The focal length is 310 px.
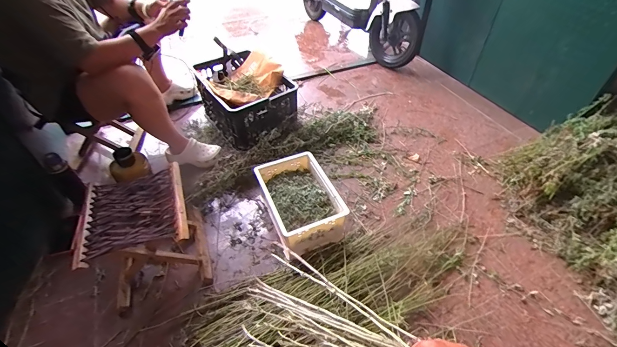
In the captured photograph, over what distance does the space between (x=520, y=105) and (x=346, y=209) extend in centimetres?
136.3

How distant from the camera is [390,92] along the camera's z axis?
2.045 metres

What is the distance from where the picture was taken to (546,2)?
4.970 ft

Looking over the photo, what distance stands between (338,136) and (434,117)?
0.637m

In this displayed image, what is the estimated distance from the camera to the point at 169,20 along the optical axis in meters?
1.115

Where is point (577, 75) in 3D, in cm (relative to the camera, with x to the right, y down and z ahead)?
(128.2, -46.6, 145.8)

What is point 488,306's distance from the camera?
1.020 metres

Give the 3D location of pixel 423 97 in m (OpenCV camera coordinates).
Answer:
(0.754, -0.496, 2.022)

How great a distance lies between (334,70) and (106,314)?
1.910 metres

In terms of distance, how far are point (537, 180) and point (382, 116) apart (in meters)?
0.828

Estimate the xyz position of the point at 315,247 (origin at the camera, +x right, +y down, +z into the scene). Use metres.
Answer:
(0.027, 0.280, 1.170)

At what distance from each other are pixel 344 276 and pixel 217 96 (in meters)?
0.978

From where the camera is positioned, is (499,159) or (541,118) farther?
(541,118)

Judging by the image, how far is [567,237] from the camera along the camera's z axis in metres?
1.127

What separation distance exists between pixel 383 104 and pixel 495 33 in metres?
0.749

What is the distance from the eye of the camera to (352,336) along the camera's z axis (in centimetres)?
33.4

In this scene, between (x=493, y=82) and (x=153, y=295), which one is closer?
(x=153, y=295)

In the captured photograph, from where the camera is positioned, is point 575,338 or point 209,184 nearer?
point 575,338

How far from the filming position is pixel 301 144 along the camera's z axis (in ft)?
5.022

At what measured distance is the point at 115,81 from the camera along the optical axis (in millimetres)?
1152

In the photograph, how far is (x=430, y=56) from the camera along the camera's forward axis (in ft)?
7.905

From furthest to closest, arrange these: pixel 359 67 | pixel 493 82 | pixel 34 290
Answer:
pixel 359 67
pixel 493 82
pixel 34 290

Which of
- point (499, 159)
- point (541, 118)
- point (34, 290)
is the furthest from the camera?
point (541, 118)
